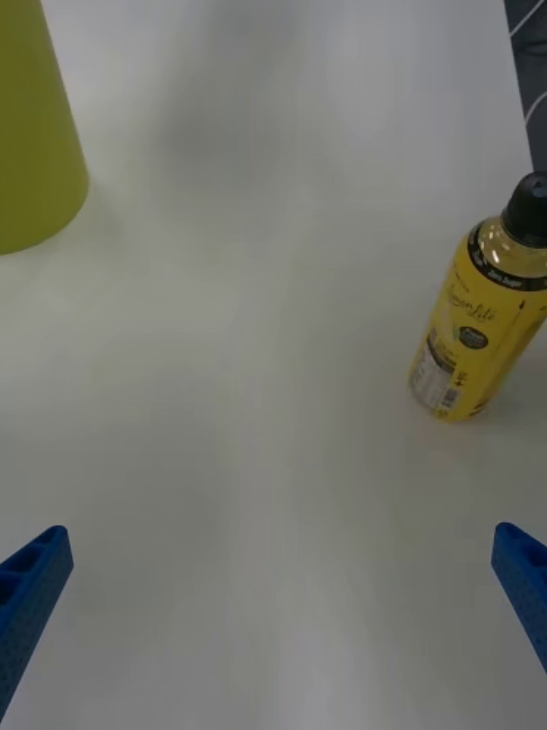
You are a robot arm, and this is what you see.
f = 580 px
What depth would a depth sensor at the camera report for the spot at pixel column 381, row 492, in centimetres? 41.4
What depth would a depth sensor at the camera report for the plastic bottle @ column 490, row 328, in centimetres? 32.4
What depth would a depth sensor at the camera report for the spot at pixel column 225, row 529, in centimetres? 40.5
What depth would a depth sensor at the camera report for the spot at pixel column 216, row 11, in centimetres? 71.4
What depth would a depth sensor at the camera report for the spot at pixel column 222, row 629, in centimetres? 37.3
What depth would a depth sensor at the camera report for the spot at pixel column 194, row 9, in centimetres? 71.7
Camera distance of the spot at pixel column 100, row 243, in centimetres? 53.8
